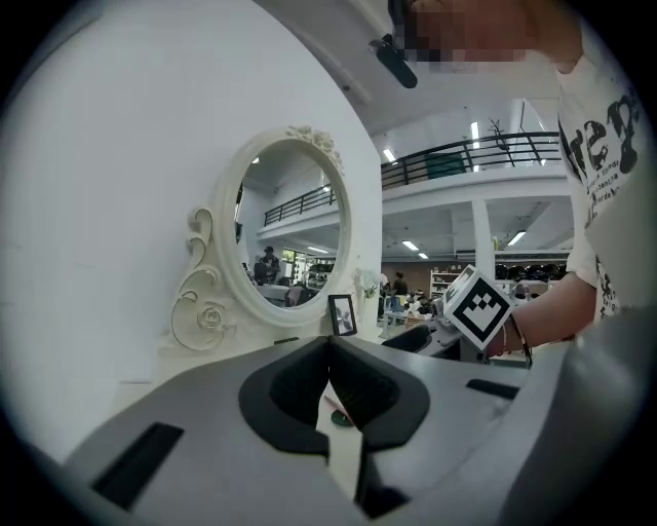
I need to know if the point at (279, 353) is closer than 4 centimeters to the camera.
No
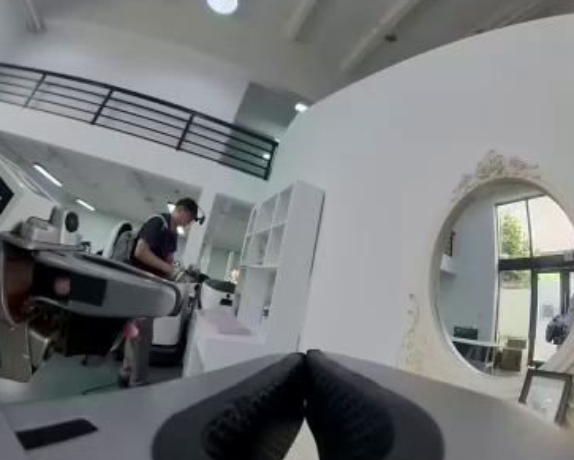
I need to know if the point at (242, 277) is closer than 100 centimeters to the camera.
No
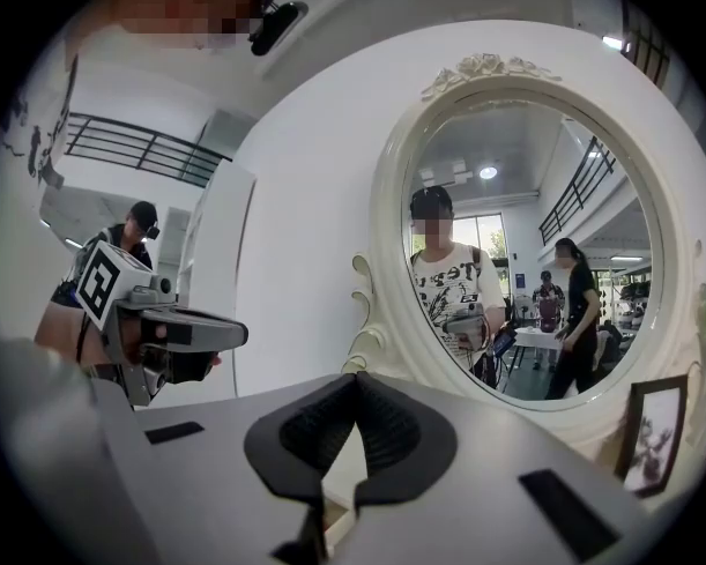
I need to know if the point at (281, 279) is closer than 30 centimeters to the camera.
No
